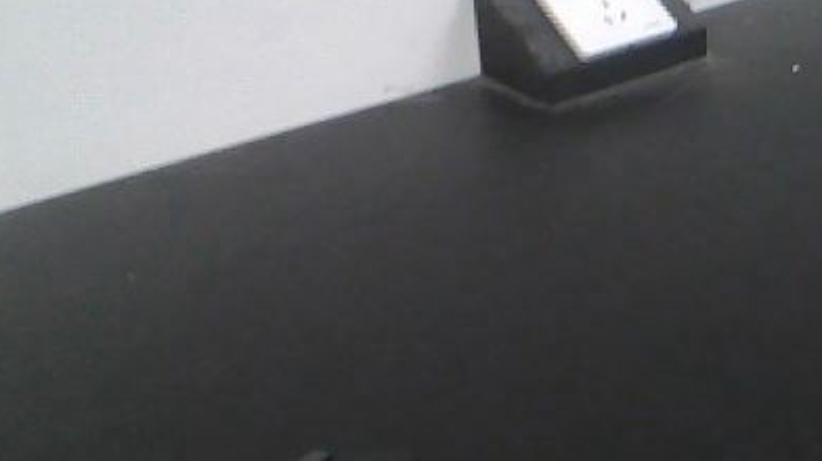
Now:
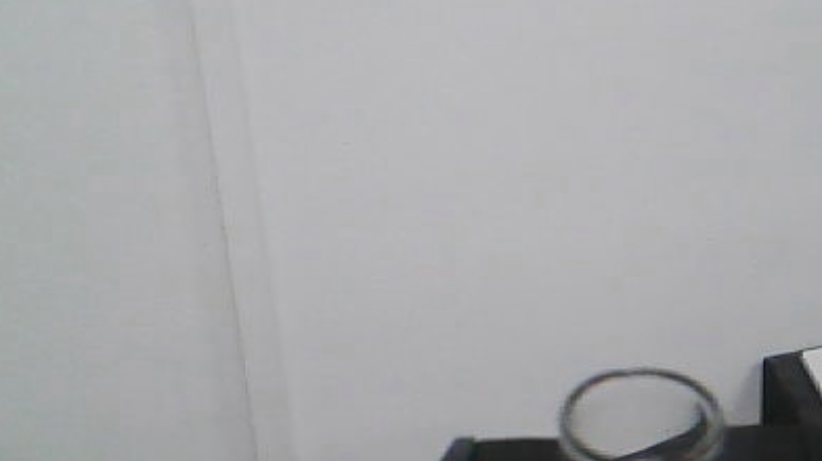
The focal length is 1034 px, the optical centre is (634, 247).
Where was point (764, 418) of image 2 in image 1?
[485, 64]
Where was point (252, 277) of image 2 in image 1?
out of view
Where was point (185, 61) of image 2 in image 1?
out of view
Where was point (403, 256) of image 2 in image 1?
out of view
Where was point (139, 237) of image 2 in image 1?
out of view
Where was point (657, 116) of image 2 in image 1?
out of view
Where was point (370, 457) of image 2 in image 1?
out of view
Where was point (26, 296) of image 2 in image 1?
out of view
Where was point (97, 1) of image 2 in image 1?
out of view
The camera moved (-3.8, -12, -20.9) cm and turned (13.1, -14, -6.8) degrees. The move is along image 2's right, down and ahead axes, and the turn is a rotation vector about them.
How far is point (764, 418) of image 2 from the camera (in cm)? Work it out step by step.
Match in image 1: (485, 64)
Lens distortion: small
With the camera's turn undone = (485, 64) rotated by (-13.1, 14, 6.8) degrees = (748, 302)
Shift in y = 302 - 418 = -116 px
Pixels from centre = 302 - 247 = 55 px
Depth = (focal length · move down - pixels from centre · move ahead) / shift = (1034 · (-12) - 55 · (-20.9)) / (-116) = (-12408 - (-1149.5)) / (-116) = -11258.5 / (-116) = 97.1 cm
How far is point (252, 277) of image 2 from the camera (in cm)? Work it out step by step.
Match in image 1: out of view, so can't triangulate
Estimated depth ≈ 75.1 cm
